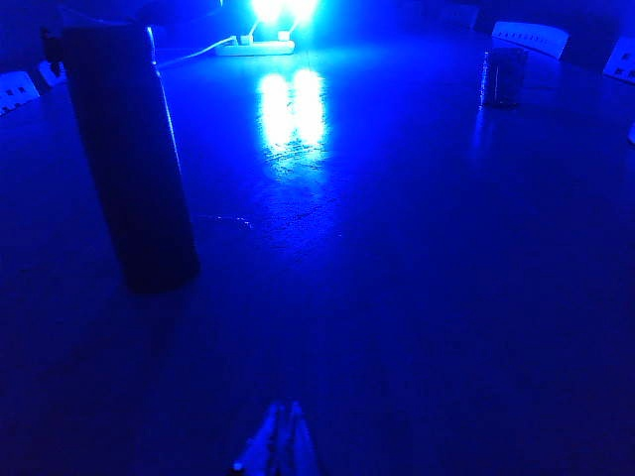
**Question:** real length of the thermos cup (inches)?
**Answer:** 8.0 inches

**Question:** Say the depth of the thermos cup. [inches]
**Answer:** 12.9 inches

